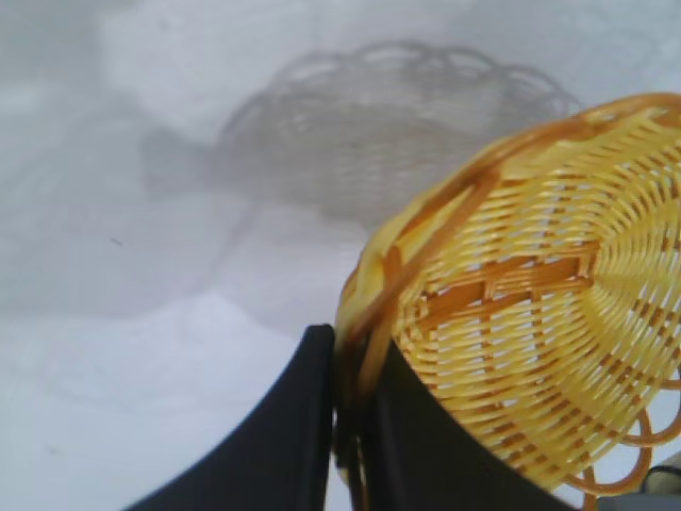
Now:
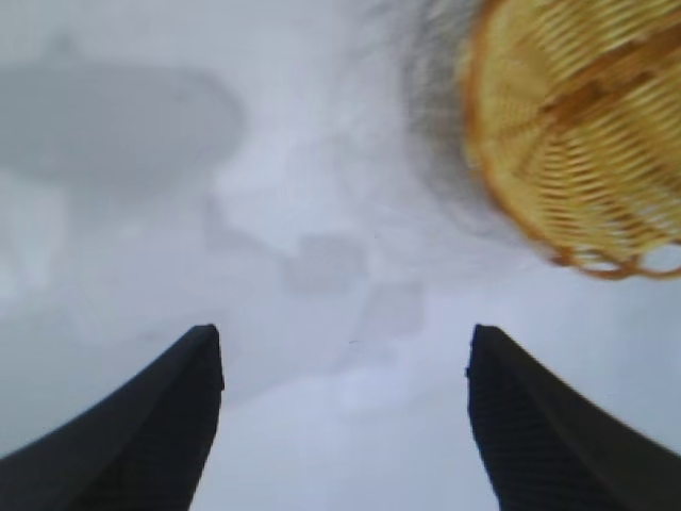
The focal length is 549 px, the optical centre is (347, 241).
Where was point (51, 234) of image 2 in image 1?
out of view
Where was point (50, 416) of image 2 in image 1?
out of view
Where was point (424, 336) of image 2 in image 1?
hidden
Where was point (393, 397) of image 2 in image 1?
hidden
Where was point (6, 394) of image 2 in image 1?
out of view
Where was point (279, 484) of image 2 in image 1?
out of view
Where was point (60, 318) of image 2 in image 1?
out of view
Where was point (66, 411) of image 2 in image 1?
out of view
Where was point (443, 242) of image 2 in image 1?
hidden
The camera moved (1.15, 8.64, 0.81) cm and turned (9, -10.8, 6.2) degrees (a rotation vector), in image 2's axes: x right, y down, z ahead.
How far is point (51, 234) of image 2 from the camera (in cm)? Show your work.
Same point in image 1: out of view, so can't triangulate
Depth ≈ 19.2 cm
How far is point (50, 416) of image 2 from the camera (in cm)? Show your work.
Same point in image 1: out of view, so can't triangulate
Depth ≈ 20.2 cm
